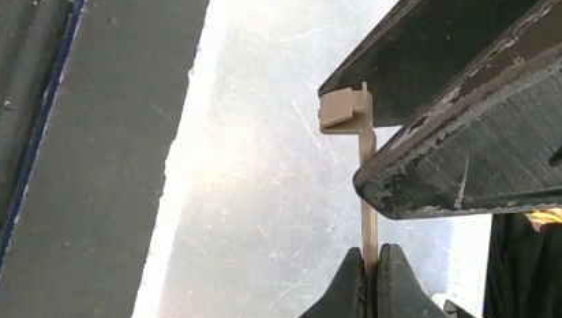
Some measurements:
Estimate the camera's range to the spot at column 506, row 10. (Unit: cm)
12.2

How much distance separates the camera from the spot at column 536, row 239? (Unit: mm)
917

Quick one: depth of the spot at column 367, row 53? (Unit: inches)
5.0

